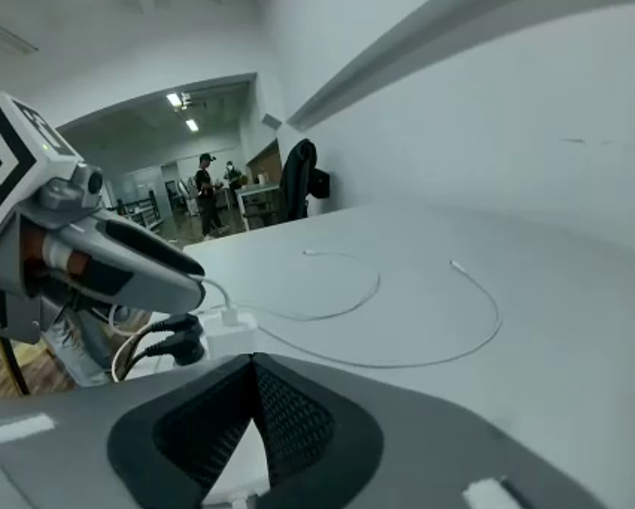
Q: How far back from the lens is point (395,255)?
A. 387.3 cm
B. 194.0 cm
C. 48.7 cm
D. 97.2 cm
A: C
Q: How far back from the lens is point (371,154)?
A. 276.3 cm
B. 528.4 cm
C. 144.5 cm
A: C
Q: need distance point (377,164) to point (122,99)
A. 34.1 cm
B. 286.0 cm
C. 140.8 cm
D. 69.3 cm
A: B
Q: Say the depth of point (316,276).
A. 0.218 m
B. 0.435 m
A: B
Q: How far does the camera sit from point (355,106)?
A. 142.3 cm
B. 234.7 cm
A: A
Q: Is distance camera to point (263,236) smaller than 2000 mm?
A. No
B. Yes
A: B
